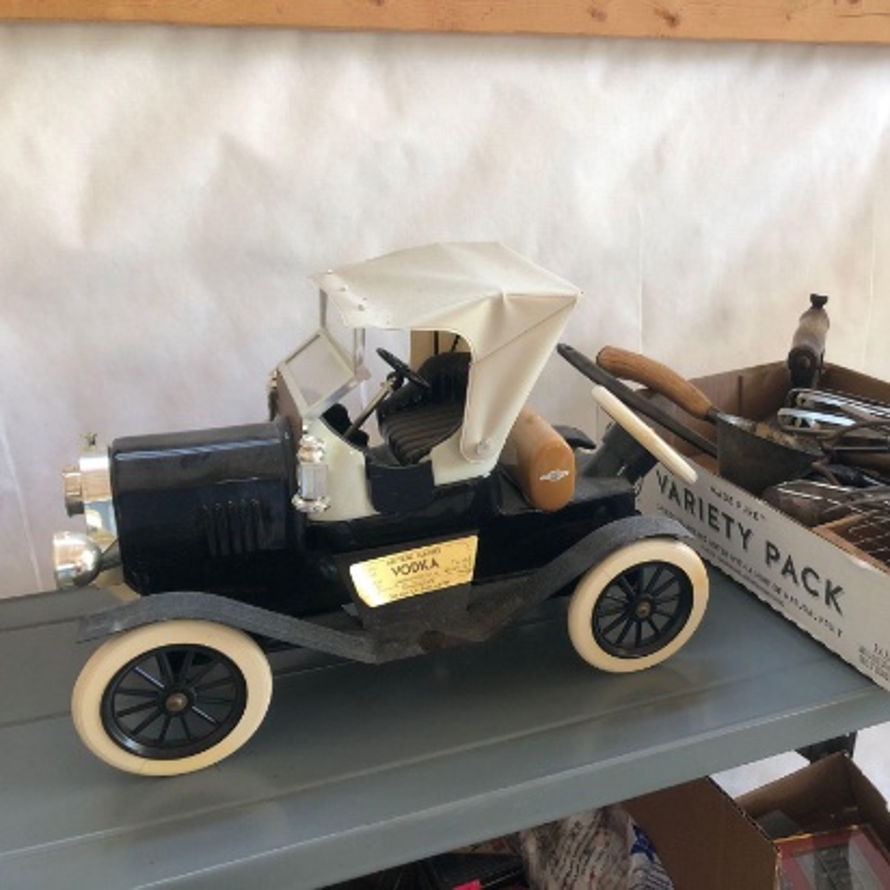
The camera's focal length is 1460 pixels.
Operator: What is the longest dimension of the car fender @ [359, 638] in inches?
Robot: 16.1 inches.
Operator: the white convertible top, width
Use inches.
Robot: 5.7 inches.
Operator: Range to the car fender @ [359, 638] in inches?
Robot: 38.8 inches.
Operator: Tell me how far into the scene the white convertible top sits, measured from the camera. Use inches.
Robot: 38.1 inches.
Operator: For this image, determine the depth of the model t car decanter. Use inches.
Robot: 39.0 inches.
